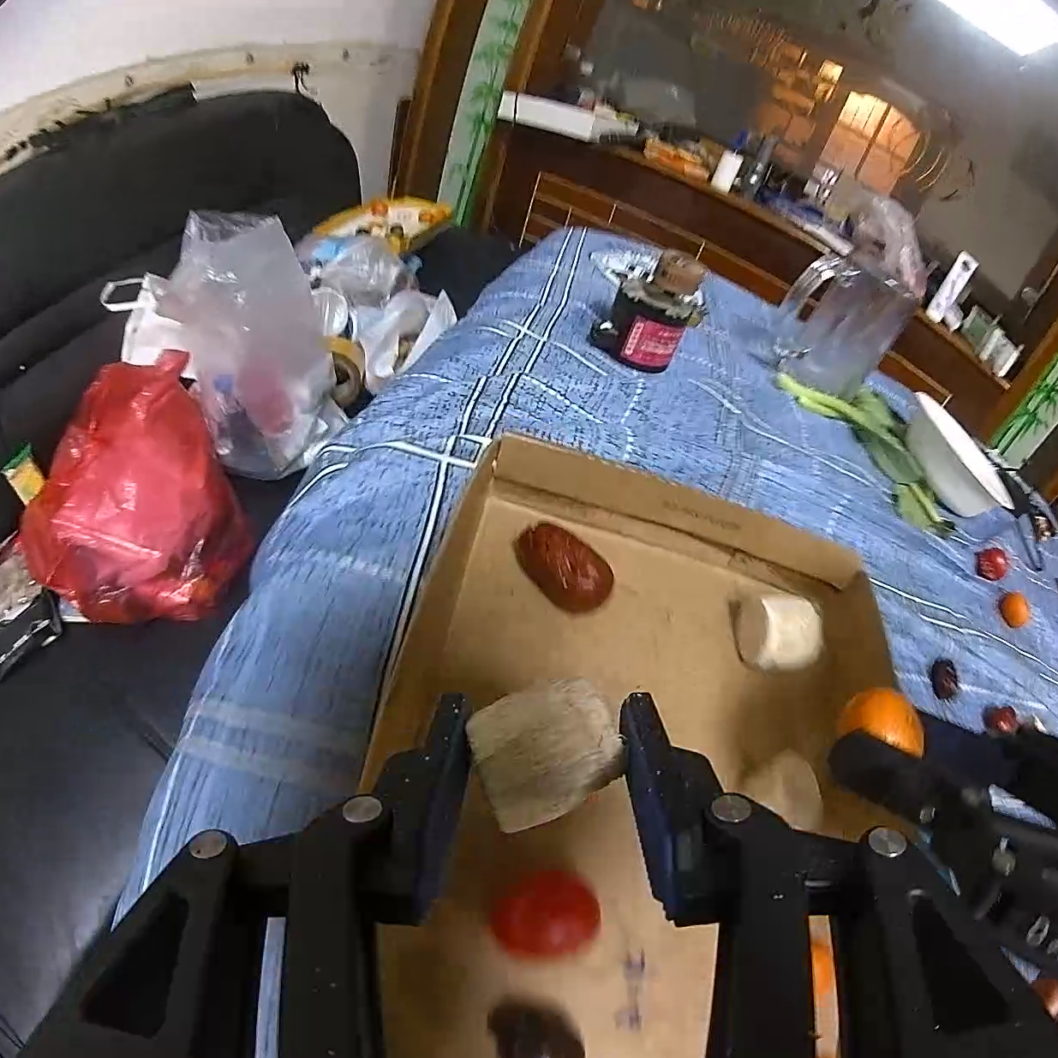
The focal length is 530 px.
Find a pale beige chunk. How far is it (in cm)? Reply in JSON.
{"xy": [546, 754], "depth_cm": 10.6}
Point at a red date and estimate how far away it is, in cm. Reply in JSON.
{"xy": [563, 570], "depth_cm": 20.7}
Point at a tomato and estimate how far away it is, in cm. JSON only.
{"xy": [546, 912], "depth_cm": 12.6}
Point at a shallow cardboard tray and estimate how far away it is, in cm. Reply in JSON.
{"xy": [670, 508], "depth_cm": 23.9}
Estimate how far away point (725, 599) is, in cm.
25.0
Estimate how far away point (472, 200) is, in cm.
102.3
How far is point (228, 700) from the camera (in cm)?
15.7
